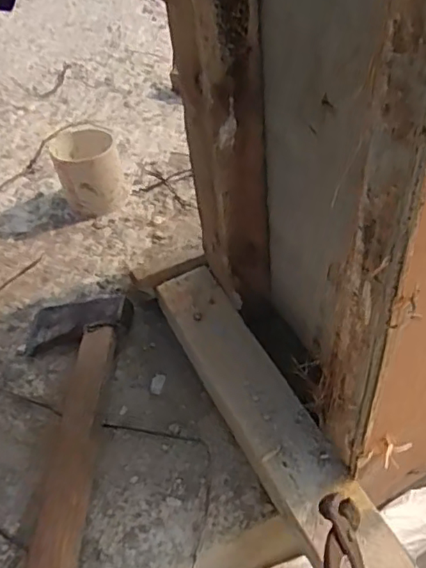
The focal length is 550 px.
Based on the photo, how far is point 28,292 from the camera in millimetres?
639

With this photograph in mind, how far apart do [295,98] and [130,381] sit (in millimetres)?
328

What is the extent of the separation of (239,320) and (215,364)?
54 millimetres

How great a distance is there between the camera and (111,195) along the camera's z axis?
0.695 m

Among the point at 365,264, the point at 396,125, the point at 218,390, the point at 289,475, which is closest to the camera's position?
the point at 396,125

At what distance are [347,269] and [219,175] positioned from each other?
16.3 cm

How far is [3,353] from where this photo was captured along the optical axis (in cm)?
59.3

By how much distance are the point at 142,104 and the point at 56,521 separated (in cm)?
62.1

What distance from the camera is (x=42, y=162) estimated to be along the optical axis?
2.604 ft

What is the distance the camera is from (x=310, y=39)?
1.003ft

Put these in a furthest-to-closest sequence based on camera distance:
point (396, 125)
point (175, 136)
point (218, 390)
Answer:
point (175, 136) → point (218, 390) → point (396, 125)

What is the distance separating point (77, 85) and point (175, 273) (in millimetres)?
509

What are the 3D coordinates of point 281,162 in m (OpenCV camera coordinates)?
(0.052, -0.092, 0.407)

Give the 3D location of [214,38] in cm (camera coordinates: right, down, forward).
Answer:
(0.1, -15.4, 34.0)

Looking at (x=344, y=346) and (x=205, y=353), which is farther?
(x=205, y=353)

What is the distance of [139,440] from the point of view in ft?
1.685

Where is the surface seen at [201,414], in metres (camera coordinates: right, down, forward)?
(-0.009, 0.119, 0.517)

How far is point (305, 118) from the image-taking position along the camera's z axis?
0.345 m

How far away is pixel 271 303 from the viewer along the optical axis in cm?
52.8

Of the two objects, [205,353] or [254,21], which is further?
[205,353]

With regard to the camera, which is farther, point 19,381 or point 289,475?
point 19,381

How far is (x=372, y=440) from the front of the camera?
0.385 m

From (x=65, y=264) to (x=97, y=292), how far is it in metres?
0.065
